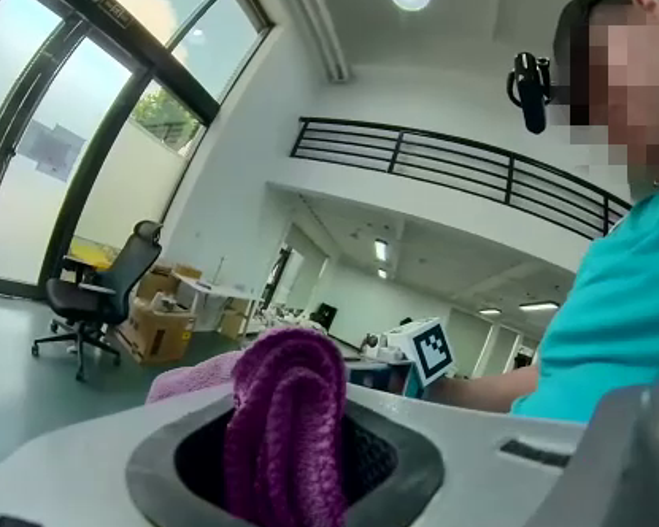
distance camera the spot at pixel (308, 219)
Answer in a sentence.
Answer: Seen from the camera, the spot at pixel (308, 219) lies at a depth of 5.14 metres.
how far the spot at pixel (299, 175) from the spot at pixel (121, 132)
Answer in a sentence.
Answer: The distance of the spot at pixel (299, 175) from the spot at pixel (121, 132) is about 2.29 metres.
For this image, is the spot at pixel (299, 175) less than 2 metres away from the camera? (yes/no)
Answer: no
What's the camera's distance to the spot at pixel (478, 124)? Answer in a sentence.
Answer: From the viewpoint of this photo, the spot at pixel (478, 124) is 3.01 metres away.
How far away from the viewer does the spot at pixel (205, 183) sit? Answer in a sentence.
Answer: Seen from the camera, the spot at pixel (205, 183) lies at a depth of 2.47 metres.
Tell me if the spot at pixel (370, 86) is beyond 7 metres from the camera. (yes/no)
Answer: no
